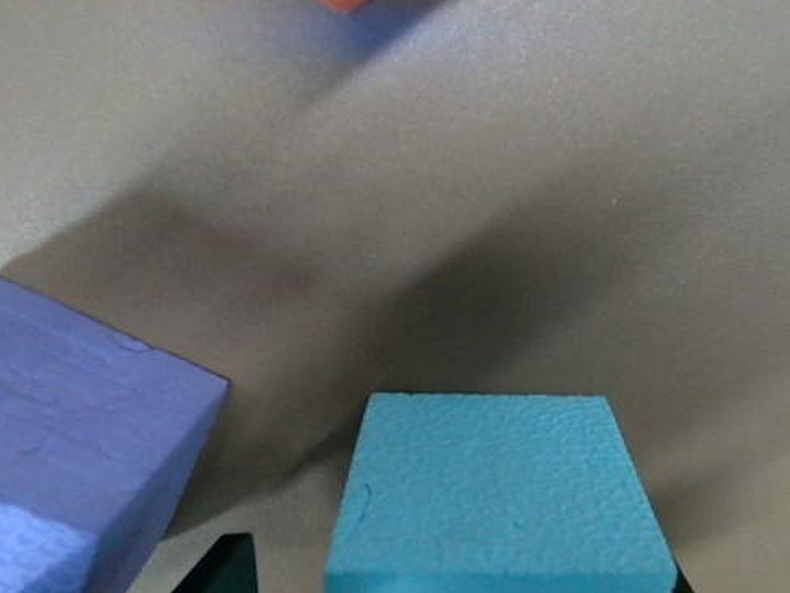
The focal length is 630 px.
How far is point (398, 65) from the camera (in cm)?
12.6
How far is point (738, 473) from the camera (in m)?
0.164
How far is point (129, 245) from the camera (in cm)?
13.9
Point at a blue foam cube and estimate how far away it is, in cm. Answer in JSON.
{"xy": [489, 554], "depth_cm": 10.6}
